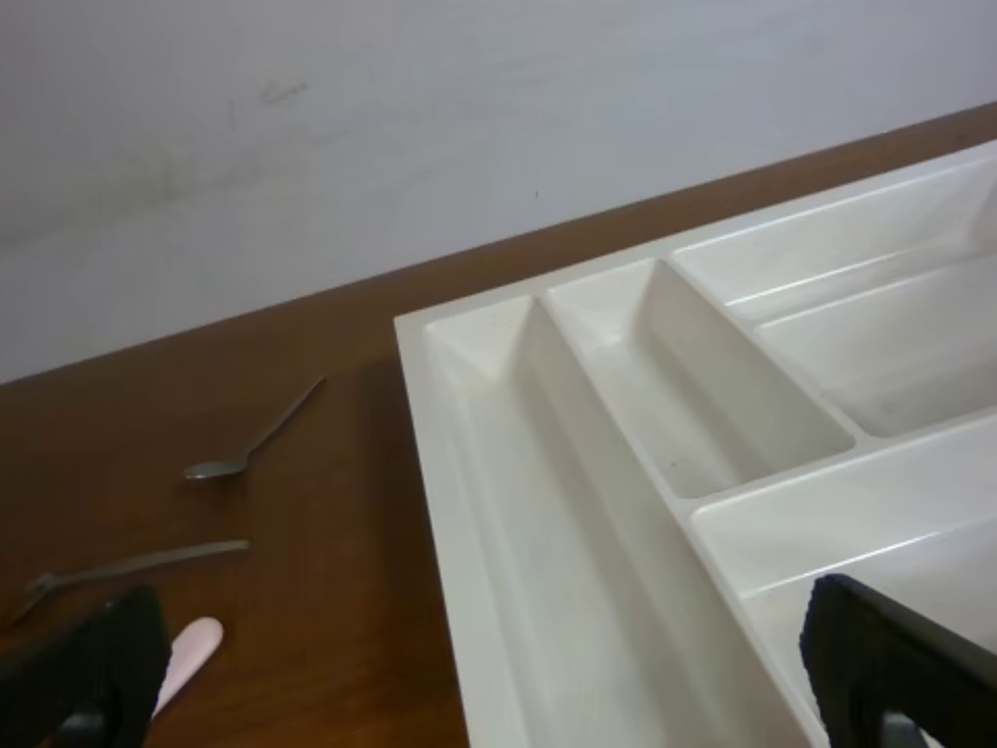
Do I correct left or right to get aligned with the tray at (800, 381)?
Right.

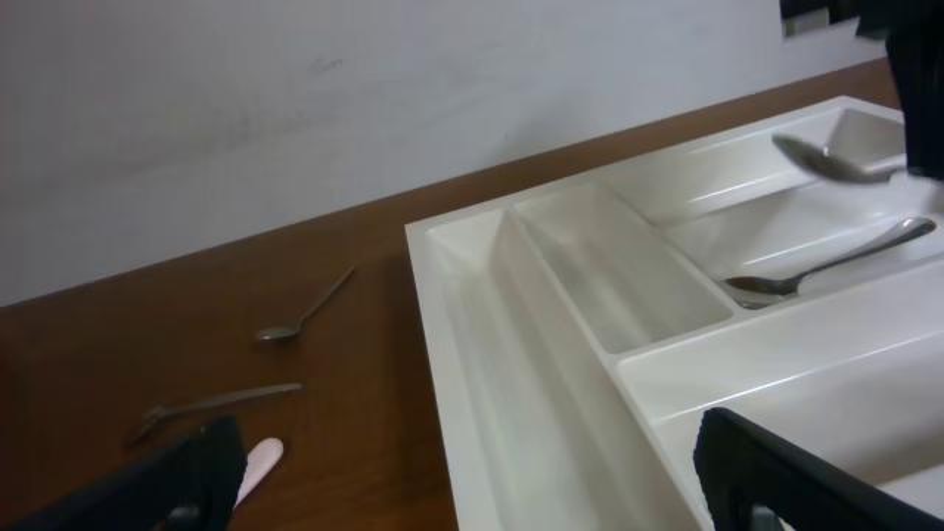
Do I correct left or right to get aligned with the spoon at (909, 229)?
Right.

